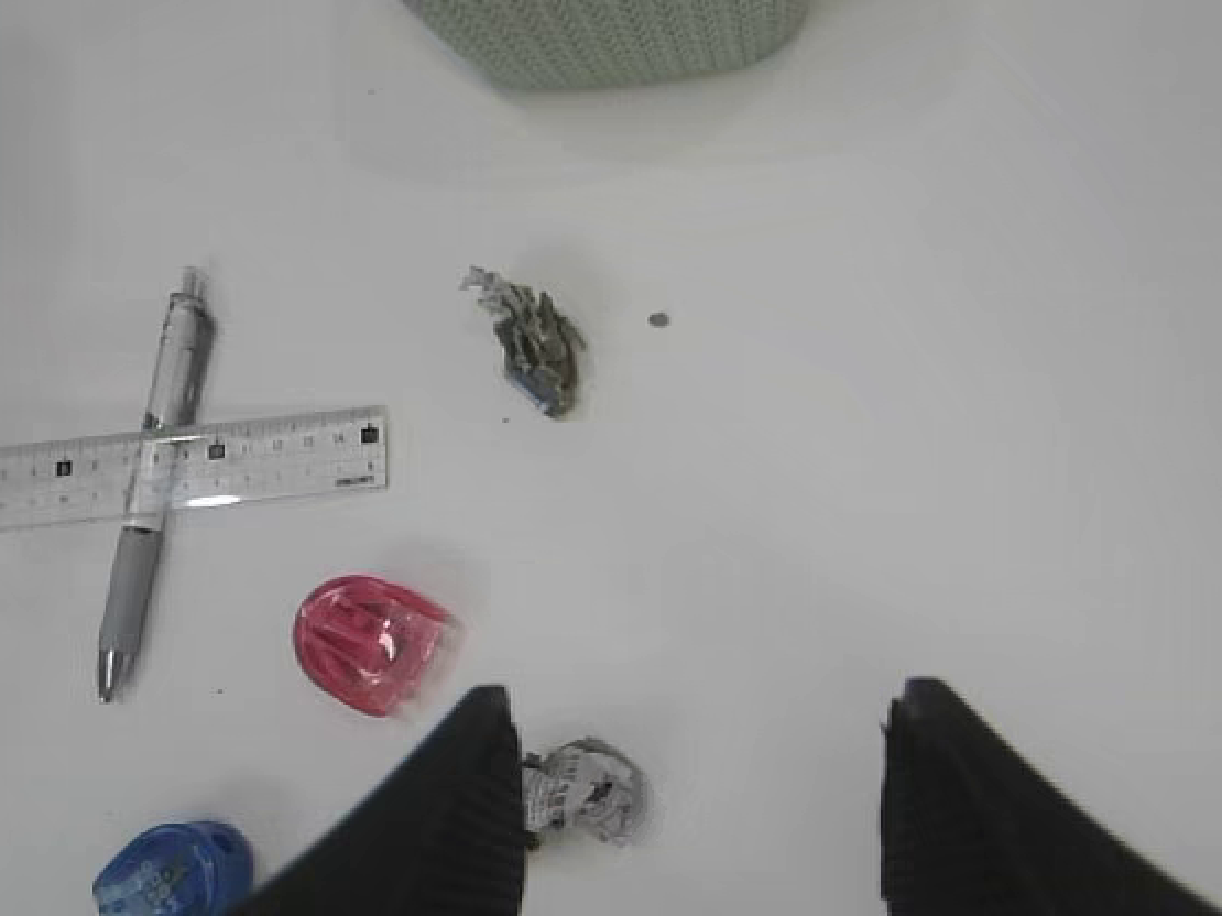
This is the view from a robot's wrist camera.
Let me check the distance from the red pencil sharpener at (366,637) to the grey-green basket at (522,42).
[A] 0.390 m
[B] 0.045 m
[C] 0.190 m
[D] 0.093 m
[C]

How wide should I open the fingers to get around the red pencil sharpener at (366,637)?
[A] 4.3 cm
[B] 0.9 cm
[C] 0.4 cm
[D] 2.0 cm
[A]

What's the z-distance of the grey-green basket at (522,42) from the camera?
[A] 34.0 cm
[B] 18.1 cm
[A]

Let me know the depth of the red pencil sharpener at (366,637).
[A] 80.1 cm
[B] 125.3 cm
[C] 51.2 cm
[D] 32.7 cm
[D]

